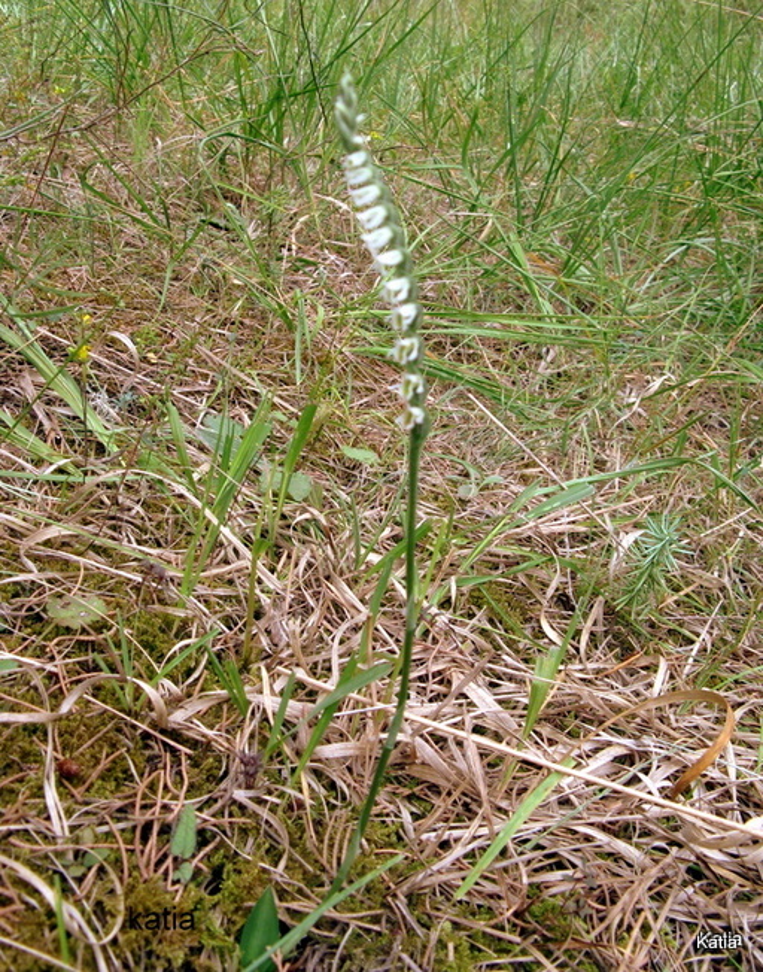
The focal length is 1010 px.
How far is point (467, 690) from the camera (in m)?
0.34
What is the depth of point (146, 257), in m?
0.47
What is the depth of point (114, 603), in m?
0.34
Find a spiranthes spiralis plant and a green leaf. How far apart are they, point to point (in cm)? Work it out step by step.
Spiranthes spiralis plant: at (409, 385), depth: about 21.4 cm
Green leaf: at (76, 611), depth: about 32.3 cm
Difference in the image plane: about 12.0 cm
Depth difference = 32.3 - 21.4 = 10.9 cm
Straight-line distance = sqrt(difference in the image plane^2 + depth difference^2) = sqrt(12.0^2 + 10.9^2) = 16.2 cm
